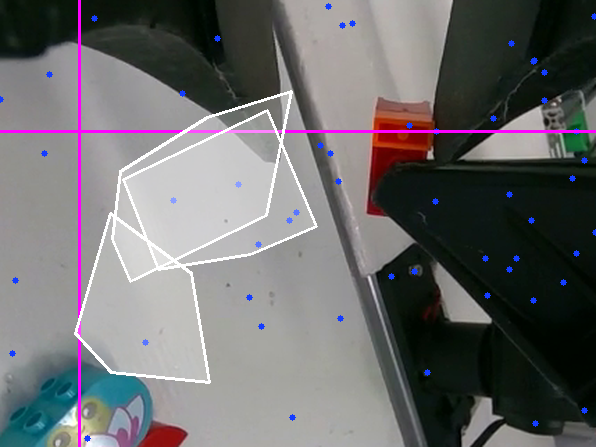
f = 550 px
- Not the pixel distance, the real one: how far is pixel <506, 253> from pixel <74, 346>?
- It's about 0.208 m.
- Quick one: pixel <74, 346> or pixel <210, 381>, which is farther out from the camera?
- Pixel <210, 381> is farther.
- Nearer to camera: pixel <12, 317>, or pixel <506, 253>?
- Pixel <506, 253>, I think.
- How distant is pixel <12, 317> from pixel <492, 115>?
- Looks like 0.226 m.
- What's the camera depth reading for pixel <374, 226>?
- 0.442 m.
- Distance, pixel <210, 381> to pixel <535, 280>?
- It's about 0.223 m.
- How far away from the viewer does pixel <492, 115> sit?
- It's roughly 0.102 m from the lens.
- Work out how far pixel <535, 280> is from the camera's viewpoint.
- Somewhere near 0.149 m.
